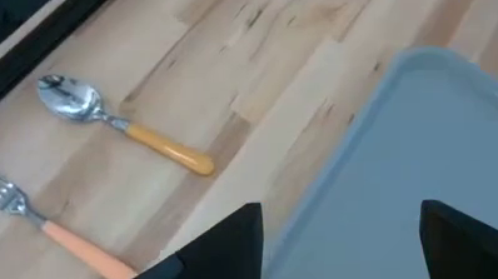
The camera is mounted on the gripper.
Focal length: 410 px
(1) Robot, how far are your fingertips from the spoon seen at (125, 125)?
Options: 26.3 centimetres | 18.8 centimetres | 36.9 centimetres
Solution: 36.9 centimetres
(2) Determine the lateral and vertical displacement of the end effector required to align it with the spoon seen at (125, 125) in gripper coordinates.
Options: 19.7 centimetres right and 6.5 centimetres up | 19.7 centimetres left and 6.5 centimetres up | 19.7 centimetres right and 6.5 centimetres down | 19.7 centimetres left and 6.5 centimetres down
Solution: 19.7 centimetres left and 6.5 centimetres down
